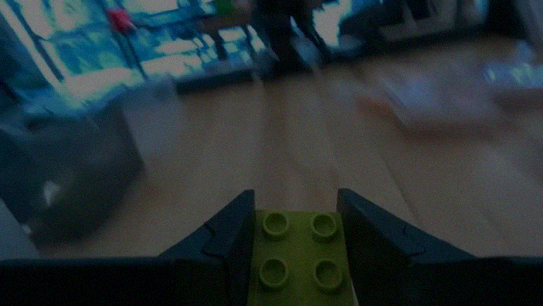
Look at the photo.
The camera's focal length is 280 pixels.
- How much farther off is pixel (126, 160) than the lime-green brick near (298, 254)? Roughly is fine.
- It's 22 cm farther away.
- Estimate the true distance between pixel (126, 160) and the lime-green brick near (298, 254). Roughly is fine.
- I get 28 cm.
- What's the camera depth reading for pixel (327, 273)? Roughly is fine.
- The camera is 8 cm from pixel (327, 273).
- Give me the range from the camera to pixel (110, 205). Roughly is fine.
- Looks like 27 cm.
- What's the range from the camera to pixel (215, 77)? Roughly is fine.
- About 53 cm.
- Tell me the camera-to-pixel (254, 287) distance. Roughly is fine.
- 8 cm or so.
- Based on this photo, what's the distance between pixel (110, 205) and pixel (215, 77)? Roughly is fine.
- I get 34 cm.
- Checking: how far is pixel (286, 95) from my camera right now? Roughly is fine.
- It's about 43 cm away.
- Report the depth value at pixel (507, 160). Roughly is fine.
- Around 22 cm.
